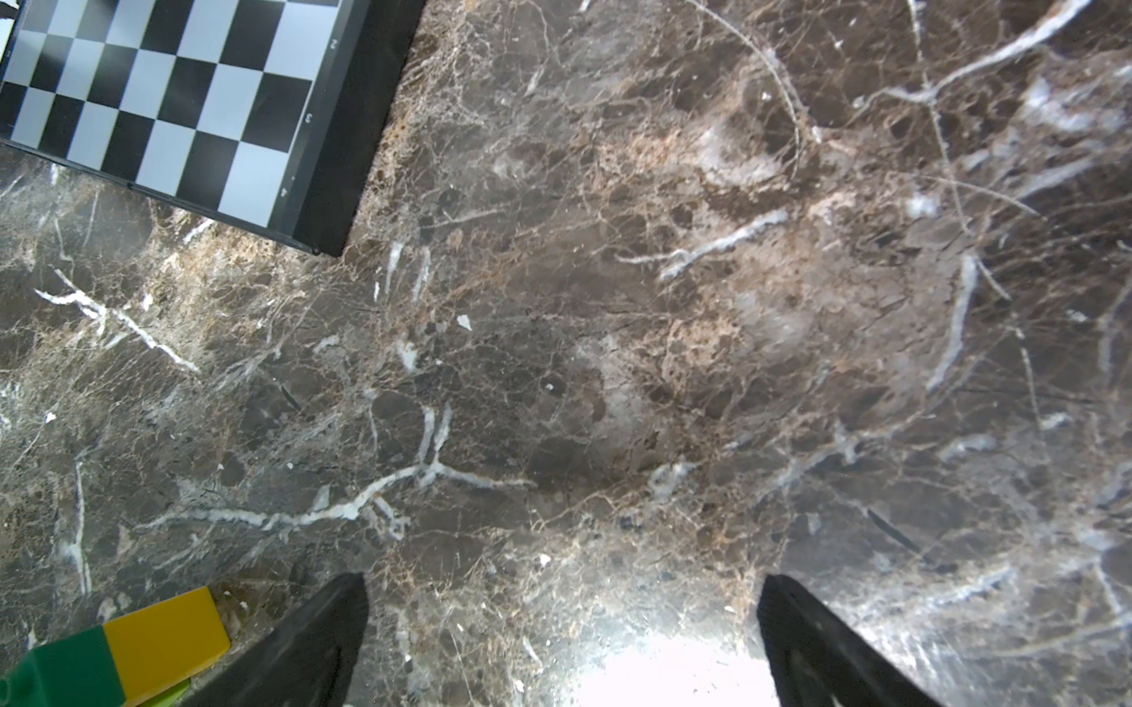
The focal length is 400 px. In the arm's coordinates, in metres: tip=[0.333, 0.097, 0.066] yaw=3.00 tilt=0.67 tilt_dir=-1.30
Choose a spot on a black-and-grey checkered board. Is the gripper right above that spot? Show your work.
Black-and-grey checkered board: at (163, 92)
Going straight down, the gripper lands at: (608, 529)
Gap right in the picture ≈ -0.218 m
Gap up in the picture ≈ 0.190 m
Picture right, in the arm's axes = (cos(yaw), sin(yaw)) = (cos(3.00), sin(3.00)) = (-0.990, 0.141)
Picture up, in the arm's axes = (-sin(yaw), cos(yaw)) = (-0.141, -0.990)
Move = gap right · picture right + gap up · picture up = -0.218 · (-0.990, 0.141) + 0.190 · (-0.141, -0.990) = (0.189, -0.219) m
Target = tip + move = (0.333, 0.097) + (0.189, -0.219) = (0.522, -0.122) m
Distance to move = √(0.189² + (-0.219)²) = 0.289 m
Lined up (within 0.02 m)? 0.289 ≥ 0.02, so no
